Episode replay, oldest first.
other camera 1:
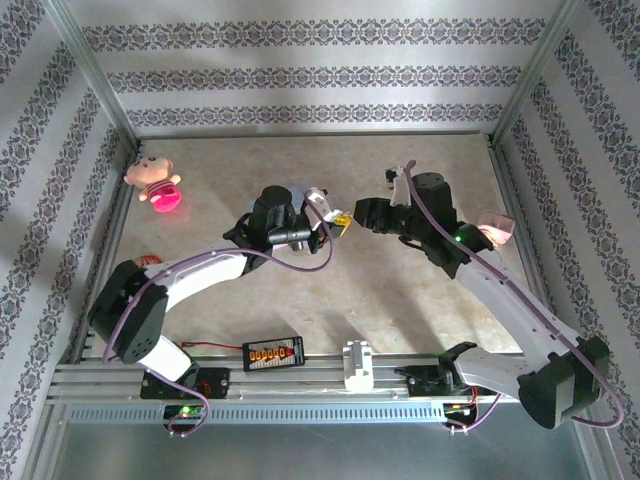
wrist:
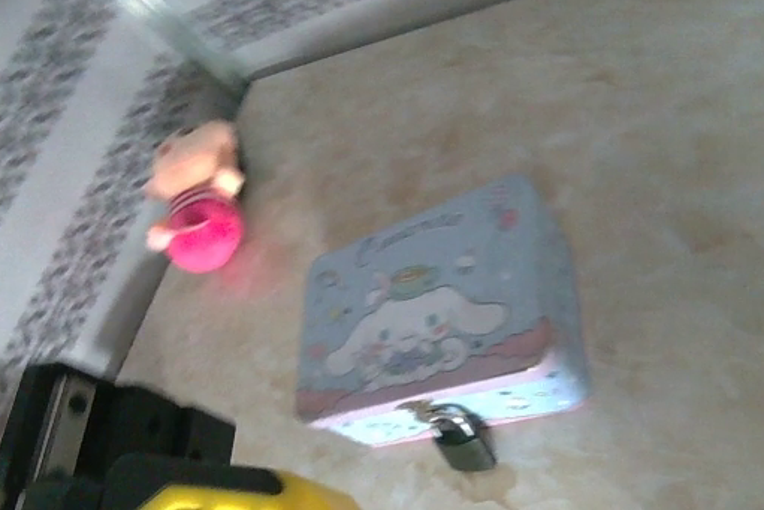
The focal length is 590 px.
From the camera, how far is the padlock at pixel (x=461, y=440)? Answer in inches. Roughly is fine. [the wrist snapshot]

14

